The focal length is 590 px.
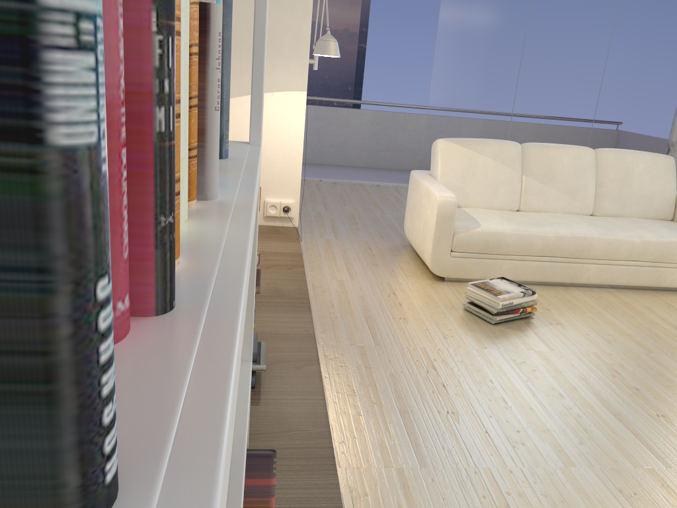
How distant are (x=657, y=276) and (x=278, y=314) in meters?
2.72

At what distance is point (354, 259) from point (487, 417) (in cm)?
193

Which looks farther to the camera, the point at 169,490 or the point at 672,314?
the point at 672,314

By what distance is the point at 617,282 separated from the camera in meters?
3.91

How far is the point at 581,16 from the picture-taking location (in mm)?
6444

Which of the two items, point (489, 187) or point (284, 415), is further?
point (489, 187)

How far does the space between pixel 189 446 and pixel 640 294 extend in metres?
4.19

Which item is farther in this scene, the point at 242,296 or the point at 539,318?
the point at 539,318

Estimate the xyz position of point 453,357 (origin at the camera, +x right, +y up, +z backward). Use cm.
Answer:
(54, -49, -277)

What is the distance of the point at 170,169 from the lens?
340 mm

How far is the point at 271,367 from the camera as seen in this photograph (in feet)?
7.22

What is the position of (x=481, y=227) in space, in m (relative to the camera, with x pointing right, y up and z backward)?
(0.91, 0.17, -3.72)

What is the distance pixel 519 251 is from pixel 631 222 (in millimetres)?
1039

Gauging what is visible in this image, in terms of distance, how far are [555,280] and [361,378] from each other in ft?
6.32

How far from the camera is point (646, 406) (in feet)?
8.15

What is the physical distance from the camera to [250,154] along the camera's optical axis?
102cm

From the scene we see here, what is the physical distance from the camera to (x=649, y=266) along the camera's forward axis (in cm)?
391

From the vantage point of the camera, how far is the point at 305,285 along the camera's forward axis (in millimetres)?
3052

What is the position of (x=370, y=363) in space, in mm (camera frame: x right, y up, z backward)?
(144, -493, -2642)

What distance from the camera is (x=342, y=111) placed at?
7.56 meters

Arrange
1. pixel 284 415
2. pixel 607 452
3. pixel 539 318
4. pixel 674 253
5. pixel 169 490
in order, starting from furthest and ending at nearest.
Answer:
1. pixel 674 253
2. pixel 539 318
3. pixel 607 452
4. pixel 284 415
5. pixel 169 490

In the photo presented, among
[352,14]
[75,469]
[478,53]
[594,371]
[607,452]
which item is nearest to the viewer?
[75,469]

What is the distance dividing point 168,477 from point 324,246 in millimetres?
4089
